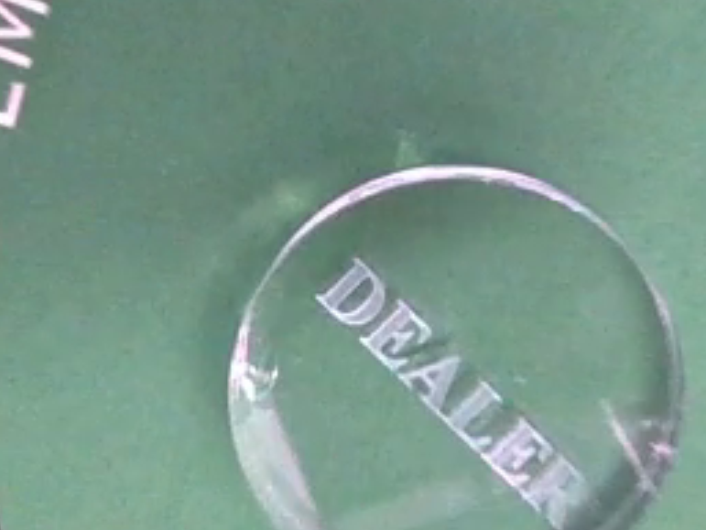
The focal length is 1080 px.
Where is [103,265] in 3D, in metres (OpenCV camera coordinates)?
(-0.034, 0.000, 0.154)

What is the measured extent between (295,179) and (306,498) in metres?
0.05

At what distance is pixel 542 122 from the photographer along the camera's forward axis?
143mm

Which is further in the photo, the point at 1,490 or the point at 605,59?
the point at 1,490

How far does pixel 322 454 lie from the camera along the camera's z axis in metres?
0.16

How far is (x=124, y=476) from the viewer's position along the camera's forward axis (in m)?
0.16

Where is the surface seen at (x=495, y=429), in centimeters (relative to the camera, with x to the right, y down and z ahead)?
(2.0, 2.3, 15.3)

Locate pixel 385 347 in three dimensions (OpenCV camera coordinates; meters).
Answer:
(0.005, 0.011, 0.152)

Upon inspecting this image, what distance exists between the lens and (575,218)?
0.15 meters

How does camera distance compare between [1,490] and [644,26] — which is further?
[1,490]

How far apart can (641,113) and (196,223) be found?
0.206 ft

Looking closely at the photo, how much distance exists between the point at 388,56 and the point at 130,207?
0.135 feet

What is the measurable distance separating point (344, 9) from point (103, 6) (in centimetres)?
3.2

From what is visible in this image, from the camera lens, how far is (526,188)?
14.5 cm

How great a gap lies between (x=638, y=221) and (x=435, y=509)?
0.05 meters

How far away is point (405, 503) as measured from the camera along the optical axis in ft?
0.52

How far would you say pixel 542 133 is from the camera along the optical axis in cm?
14.4

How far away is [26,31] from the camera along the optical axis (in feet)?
0.48

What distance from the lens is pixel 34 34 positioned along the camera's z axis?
14.6 centimetres

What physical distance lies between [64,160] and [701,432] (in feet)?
0.32
